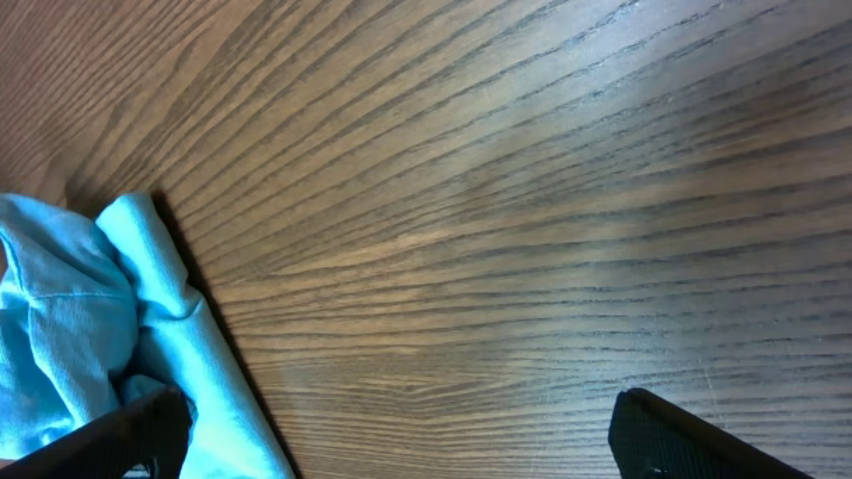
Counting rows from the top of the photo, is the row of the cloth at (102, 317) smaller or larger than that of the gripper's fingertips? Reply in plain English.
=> The row number is smaller for the cloth at (102, 317).
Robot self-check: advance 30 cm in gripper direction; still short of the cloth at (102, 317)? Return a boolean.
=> False
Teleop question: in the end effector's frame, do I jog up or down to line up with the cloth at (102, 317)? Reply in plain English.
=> Go down.
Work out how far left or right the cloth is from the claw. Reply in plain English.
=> That's 16.8 cm to the left.
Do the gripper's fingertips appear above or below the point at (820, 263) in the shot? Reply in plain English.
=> The gripper's fingertips appear below the point at (820, 263) in the shot.
